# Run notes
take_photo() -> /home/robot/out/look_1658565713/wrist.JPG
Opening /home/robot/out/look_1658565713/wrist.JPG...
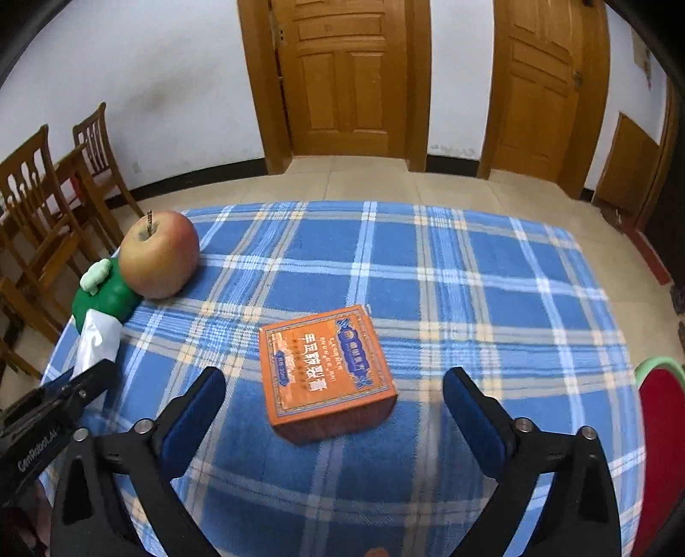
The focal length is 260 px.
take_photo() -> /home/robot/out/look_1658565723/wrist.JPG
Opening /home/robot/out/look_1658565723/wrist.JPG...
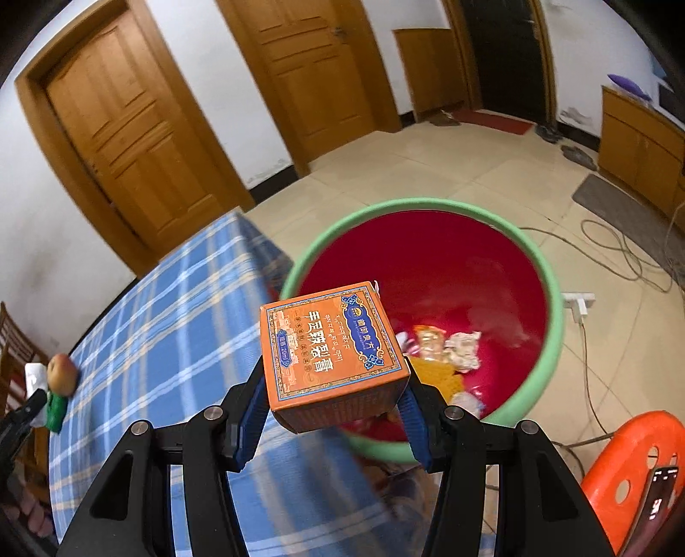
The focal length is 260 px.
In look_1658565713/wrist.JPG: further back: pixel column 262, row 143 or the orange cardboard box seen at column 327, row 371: pixel column 262, row 143
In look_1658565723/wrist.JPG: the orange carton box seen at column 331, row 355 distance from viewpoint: 0.3 ft
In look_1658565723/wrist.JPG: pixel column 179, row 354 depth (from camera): 0.7 ft
